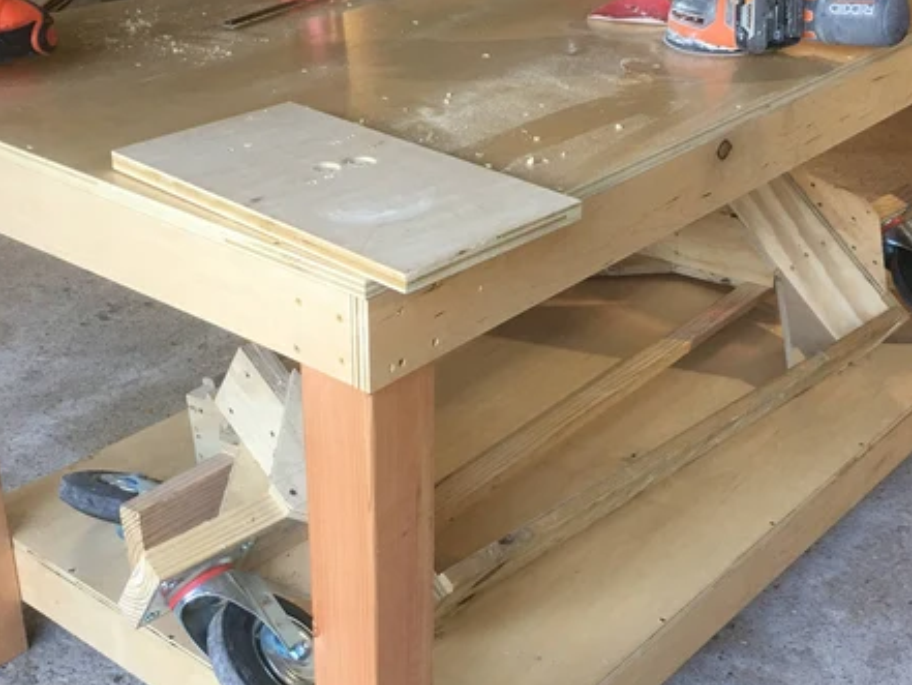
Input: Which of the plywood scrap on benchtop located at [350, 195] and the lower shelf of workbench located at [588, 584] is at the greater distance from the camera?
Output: The lower shelf of workbench is further away.
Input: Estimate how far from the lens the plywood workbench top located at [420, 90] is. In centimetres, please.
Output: Approximately 269 cm.
